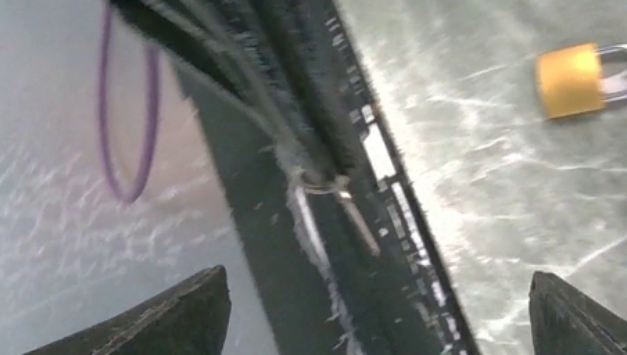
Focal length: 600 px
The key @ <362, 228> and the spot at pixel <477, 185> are 7.7 cm apart.
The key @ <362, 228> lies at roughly 37.1 cm from the camera.
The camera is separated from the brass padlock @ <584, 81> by 30.3 cm.
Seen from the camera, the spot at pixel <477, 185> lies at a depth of 33.9 cm.
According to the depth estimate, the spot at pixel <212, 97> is 43.4 cm from the camera.
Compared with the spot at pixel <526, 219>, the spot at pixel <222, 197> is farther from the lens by 10.0 cm.
